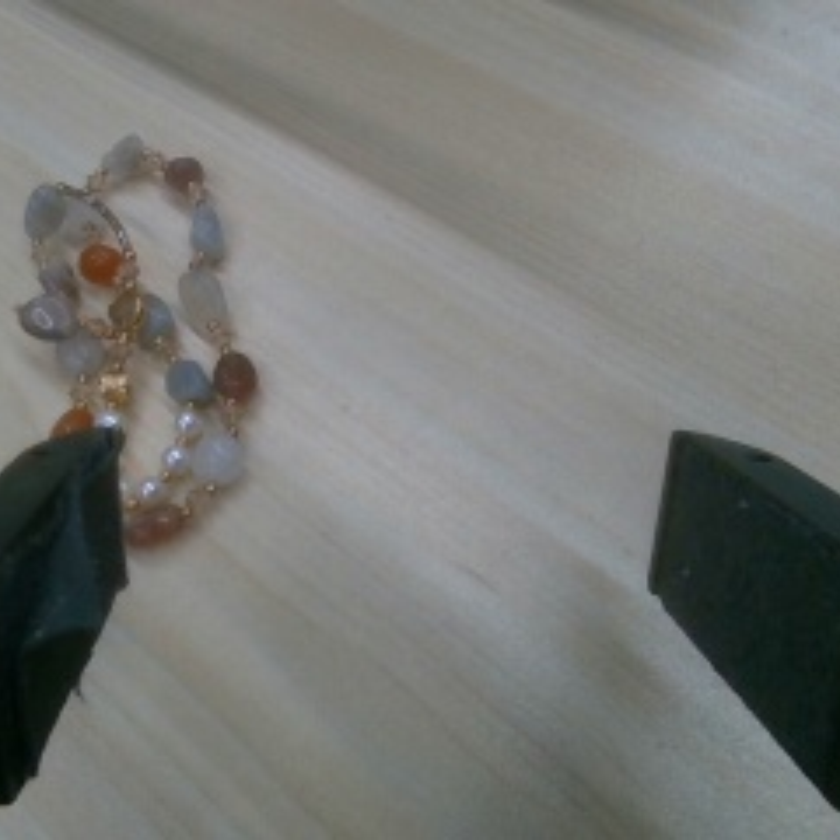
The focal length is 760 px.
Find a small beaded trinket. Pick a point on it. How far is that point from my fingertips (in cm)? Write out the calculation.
Where the fingertips would meet: pixel (377, 464), depth ~ 11.2 cm
Small beaded trinket: pixel (75, 229), depth ~ 16.2 cm
Forward = object depth - fingertip depth = 16.2 - 11.2 = 5.0 cm
Right of the fingertips ~ -6.0 cm
Down from the fingertips ~ -4.7 cm
Total distance = sqrt(forward**2 + right**2 + down**2) = sqrt(5.0**2 + (-6.0)**2 + (-4.7)**2) = 9.1 cm
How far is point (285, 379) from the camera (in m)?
0.141
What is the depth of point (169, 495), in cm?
13.3
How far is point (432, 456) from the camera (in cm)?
13.2
